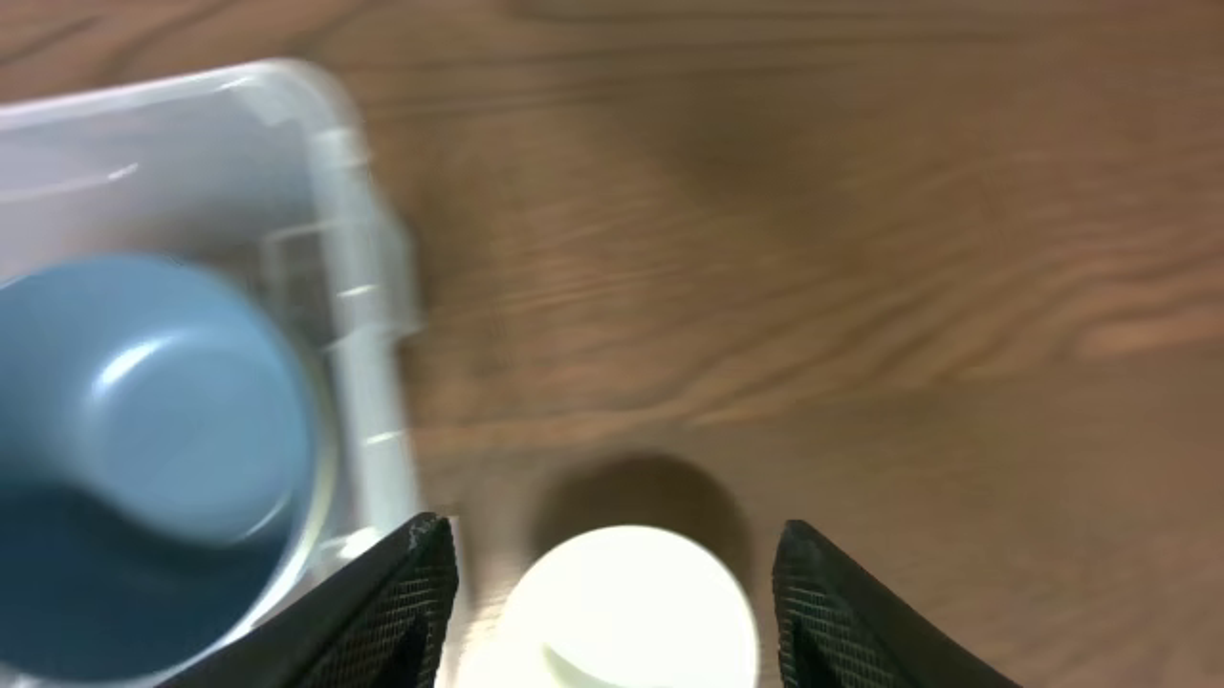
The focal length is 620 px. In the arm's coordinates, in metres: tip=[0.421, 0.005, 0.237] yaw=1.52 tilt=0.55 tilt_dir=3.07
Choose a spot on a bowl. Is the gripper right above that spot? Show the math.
Bowl: pixel (163, 438)
Going straight down, the gripper lands at: (602, 460)
Offset right in the picture ≈ -0.214 m
Offset up in the picture ≈ 0.010 m
Picture right, in the arm's axes = (cos(yaw), sin(yaw)) = (cos(1.52), sin(1.52)) = (0.051, 0.999)
Picture up, in the arm's axes = (-sin(yaw), cos(yaw)) = (-0.999, 0.051)
Move = offset right × picture right + offset up × picture up = -0.214 × (0.051, 0.999) + 0.010 × (-0.999, 0.051) = (-0.021, -0.213) m
New position = tip + move = (0.421, 0.005) + (-0.021, -0.213) = (0.400, -0.208) m
Distance to move = √((-0.021)² + (-0.213)²) = 0.214 m
Lined up (within 0.02 m)? 0.214 ≥ 0.02, so no
